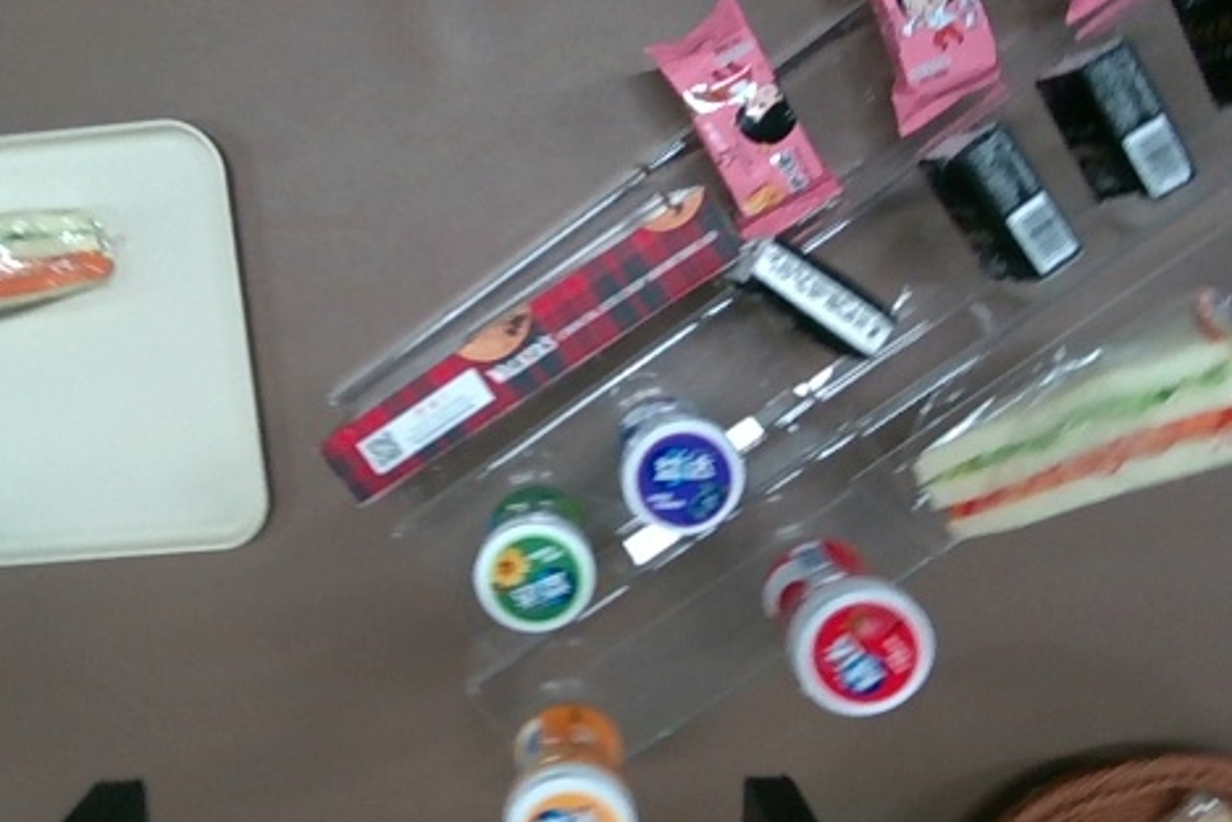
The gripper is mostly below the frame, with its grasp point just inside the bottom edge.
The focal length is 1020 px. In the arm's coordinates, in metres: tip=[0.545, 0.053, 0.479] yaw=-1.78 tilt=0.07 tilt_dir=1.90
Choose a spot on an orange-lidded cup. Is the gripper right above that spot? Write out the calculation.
Orange-lidded cup: pixel (571, 815)
Spot straight below the gripper: (551, 402)
Error right in the picture ≈ 0.012 m
Error up in the picture ≈ -0.150 m
Picture right, in the arm's axes = (cos(yaw), sin(yaw)) = (cos(-1.78), sin(-1.78)) = (-0.208, -0.978)
Picture up, in the arm's axes = (-sin(yaw), cos(yaw)) = (0.978, -0.208)
Move = error right × picture right + error up × picture up = 0.012 × (-0.208, -0.978) + (-0.150) × (0.978, -0.208) = (-0.149, 0.019) m
Target = tip + move = (0.545, 0.053) + (-0.149, 0.019) = (0.396, 0.072) m
Distance to move = √((-0.149)² + 0.019²) = 0.150 m
Lined up (within 0.02 m)? 0.150 ≥ 0.02, so no
